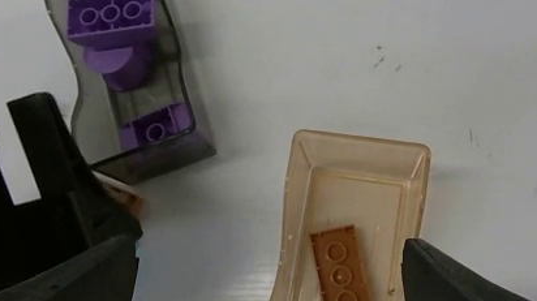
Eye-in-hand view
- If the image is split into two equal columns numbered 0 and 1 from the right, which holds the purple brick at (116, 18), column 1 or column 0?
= column 1
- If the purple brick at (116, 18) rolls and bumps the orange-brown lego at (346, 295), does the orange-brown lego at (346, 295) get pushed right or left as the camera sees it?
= right
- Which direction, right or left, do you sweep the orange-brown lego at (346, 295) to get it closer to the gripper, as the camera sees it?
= left
